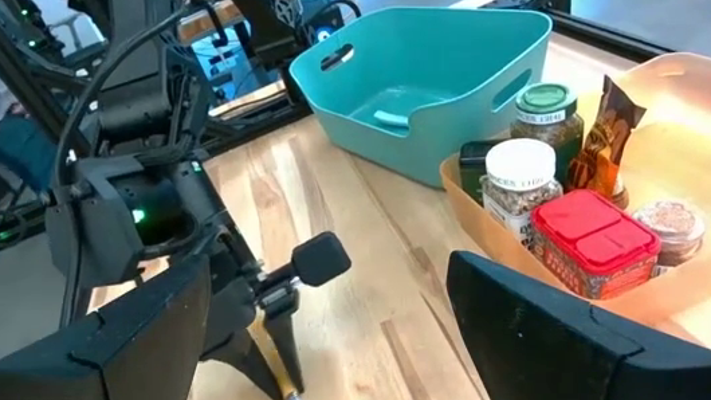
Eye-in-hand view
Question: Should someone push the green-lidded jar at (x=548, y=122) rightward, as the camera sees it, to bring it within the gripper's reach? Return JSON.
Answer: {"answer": "no"}

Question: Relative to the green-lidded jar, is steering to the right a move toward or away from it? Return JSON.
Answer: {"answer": "toward"}

